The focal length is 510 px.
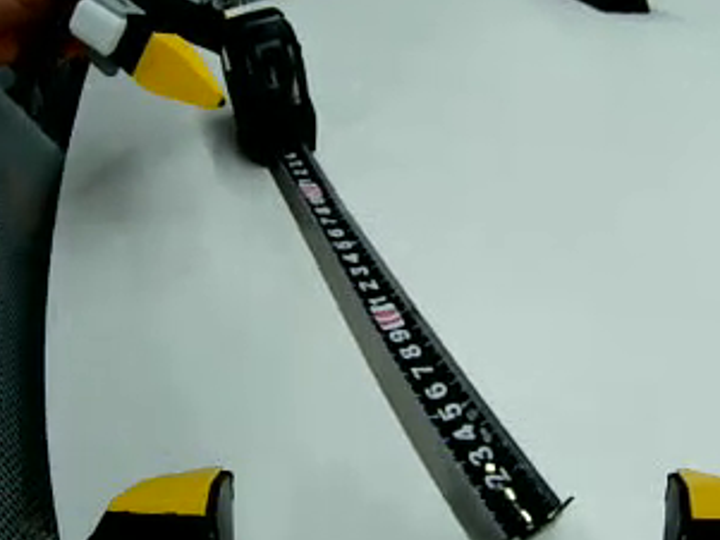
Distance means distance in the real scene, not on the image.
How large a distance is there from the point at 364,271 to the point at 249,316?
0.057 meters

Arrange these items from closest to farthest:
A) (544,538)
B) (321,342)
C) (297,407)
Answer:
(544,538)
(297,407)
(321,342)

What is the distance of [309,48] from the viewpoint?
429mm

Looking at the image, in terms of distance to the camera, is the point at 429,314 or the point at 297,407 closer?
the point at 297,407

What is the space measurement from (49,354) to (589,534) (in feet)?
0.820

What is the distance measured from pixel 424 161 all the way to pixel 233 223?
4.61 inches

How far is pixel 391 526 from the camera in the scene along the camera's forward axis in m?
0.158

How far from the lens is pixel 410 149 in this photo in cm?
30.4

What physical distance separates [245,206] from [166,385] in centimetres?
11.7

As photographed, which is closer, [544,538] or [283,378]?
[544,538]

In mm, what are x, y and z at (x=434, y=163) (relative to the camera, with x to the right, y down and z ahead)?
(43, -63, 292)

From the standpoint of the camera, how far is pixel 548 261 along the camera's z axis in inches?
9.07

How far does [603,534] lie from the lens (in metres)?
0.143

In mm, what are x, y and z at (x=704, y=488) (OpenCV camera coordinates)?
(66, 46, 78)

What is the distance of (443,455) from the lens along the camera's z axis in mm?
162

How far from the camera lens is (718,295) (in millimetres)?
202

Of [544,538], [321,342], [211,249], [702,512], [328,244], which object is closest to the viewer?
[702,512]

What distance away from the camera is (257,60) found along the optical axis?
0.271 m

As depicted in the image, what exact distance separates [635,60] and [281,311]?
383 millimetres

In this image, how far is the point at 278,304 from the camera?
23.1 centimetres

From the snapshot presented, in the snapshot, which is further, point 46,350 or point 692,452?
point 46,350

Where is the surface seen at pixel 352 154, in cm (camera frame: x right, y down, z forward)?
(-0.5, -7.1, 30.6)

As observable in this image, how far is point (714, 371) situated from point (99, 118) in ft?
1.558
